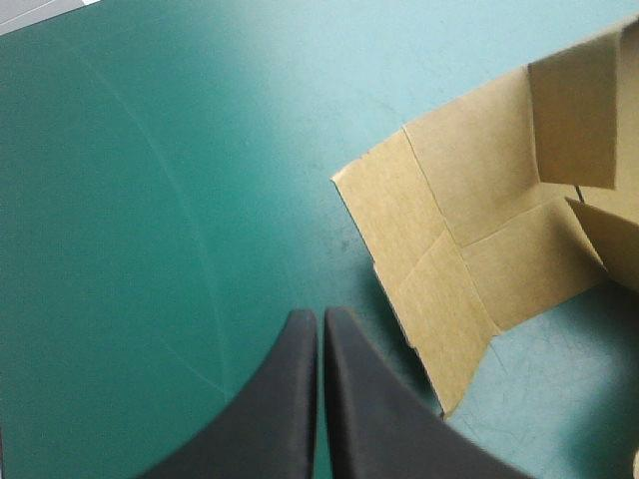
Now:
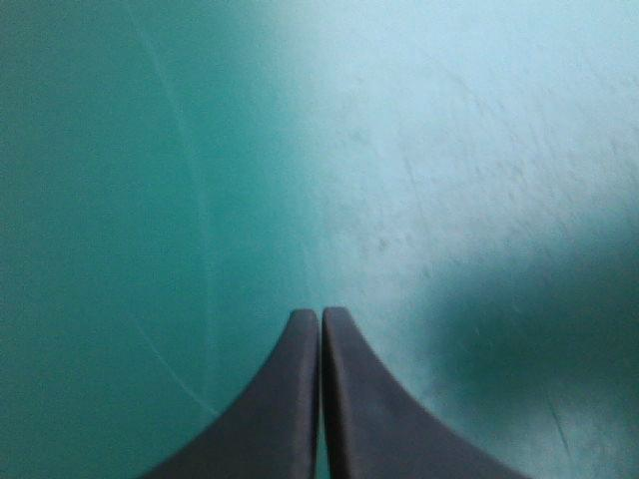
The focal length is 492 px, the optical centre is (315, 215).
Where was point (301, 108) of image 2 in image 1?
[266, 148]
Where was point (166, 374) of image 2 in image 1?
[192, 371]
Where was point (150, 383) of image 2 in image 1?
[181, 380]
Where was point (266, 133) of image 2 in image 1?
[242, 172]
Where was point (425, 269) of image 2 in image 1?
hidden
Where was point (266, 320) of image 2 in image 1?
[262, 318]
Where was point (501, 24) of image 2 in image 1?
[415, 55]
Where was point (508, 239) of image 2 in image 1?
hidden
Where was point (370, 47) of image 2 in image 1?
[315, 90]
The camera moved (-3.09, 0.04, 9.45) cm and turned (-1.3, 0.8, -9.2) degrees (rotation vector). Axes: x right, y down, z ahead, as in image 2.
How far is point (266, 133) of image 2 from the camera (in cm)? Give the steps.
In image 1: (242, 172)
Lens distortion: small
Without the rotation = (242, 172) rotated by (1.3, -0.8, 9.2) degrees = (244, 149)
Disparity in x = 244 − 266 = -22 px
Pixels from centre = 244 − 315 = -71 px
Depth = (focal length × move right − pixels from centre × move ahead) ÷ disparity = (492 × (-3.09) − (-71) × 9.45) ÷ (-22) = (-1520.28 − (-670.95)) ÷ (-22) = -849.33 ÷ (-22) = 38.6 cm
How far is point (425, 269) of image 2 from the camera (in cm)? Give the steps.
In image 1: hidden, so can't triangulate
Estimated depth ≈ 33.3 cm
